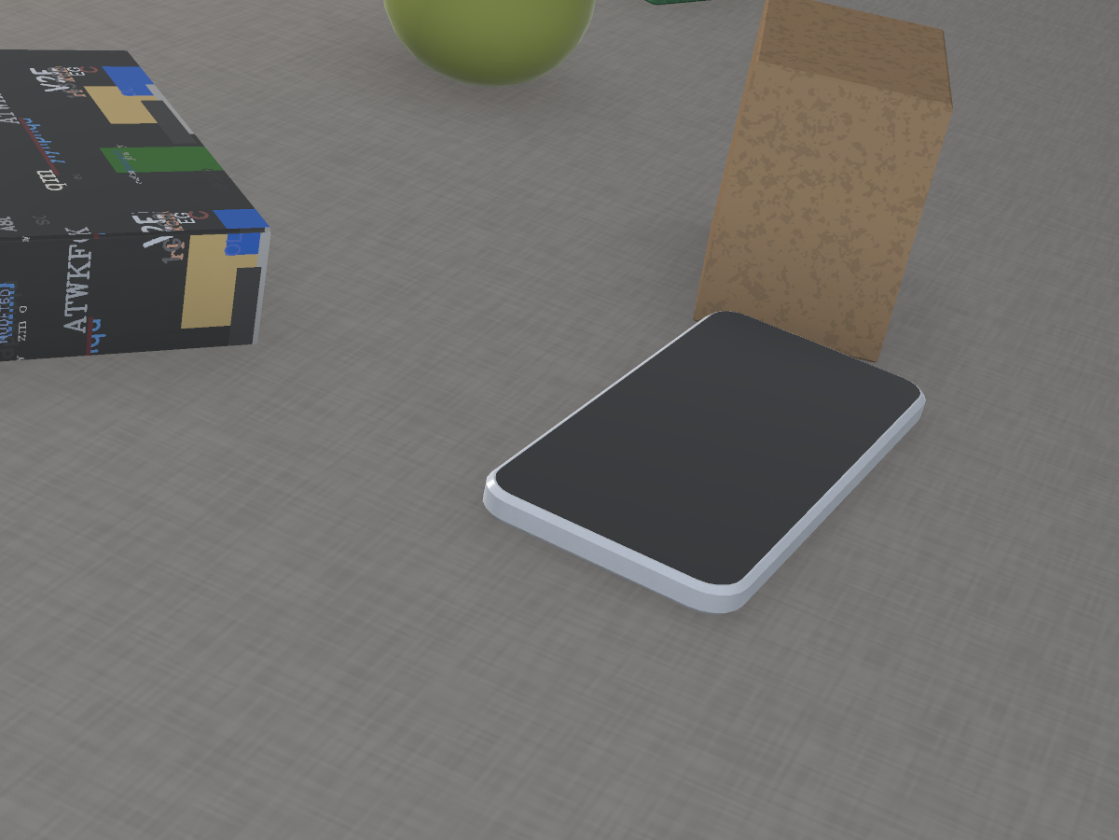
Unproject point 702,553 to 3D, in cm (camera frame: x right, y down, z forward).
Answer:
(3.4, 3.1, 45.4)

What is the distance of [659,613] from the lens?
444mm

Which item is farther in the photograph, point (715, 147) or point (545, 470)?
point (715, 147)

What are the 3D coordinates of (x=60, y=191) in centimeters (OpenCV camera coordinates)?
(-13.0, -5.9, 50.0)

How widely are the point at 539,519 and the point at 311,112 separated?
0.883 ft

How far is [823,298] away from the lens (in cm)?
57.5

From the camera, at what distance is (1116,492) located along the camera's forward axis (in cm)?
53.9

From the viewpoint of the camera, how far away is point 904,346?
59.8 cm

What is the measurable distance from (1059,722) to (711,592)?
8.4cm

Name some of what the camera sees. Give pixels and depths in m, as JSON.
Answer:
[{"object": "phone", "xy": [707, 460], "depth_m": 0.494}]

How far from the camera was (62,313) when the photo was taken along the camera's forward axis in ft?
1.603

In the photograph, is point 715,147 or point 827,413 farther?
point 715,147

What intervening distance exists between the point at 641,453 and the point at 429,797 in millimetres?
142

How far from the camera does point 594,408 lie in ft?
1.664

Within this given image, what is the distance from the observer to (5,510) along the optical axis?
1.414ft

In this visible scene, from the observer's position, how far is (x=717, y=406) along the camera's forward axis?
521 millimetres

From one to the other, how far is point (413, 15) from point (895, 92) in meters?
0.222

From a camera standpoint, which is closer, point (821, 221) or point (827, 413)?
point (827, 413)
